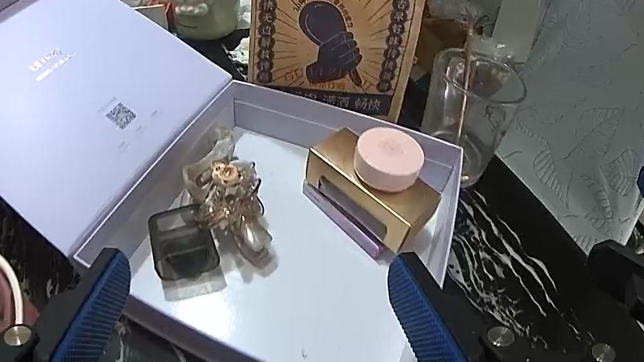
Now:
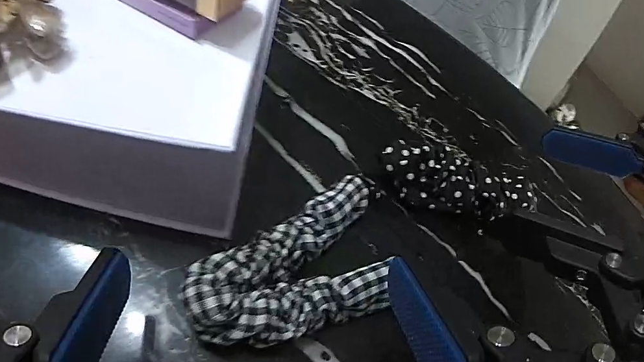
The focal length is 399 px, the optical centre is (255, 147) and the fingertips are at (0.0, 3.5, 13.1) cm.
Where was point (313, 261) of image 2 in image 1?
out of view
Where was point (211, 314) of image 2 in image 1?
out of view
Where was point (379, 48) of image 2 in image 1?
[514, 267]
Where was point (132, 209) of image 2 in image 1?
out of view
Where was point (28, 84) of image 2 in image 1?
[238, 283]
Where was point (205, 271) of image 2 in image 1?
out of view
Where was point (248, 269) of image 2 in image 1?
out of view
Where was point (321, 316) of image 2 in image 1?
out of view
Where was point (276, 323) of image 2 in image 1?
out of view
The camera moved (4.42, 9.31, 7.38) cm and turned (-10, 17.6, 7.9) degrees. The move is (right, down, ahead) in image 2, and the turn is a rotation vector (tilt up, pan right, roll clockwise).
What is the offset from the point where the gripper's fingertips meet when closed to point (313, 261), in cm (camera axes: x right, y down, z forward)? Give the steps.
Same point in image 1: out of view, so can't triangulate
Estimated depth: about 16.6 cm
Right of the camera: about 2.5 cm
Down from the camera: about 4.9 cm
From the fingertips = (right, down, depth) - fingertips = (2.5, 4.9, 16.6) - (0.0, 3.5, 13.1) = (2.5, 1.4, 3.5) cm
Would closing now pinch that exact spot? no
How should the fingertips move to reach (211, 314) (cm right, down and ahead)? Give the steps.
Same point in image 1: out of view, so can't triangulate
Estimated depth: about 12.1 cm
Right of the camera: about -1.4 cm
Down from the camera: about 5.5 cm
From the fingertips = (right, down, depth) - fingertips = (-1.4, 5.5, 12.1) - (0.0, 3.5, 13.1) = (-1.4, 2.0, -1.0) cm
Would closing now pinch that exact spot? maybe
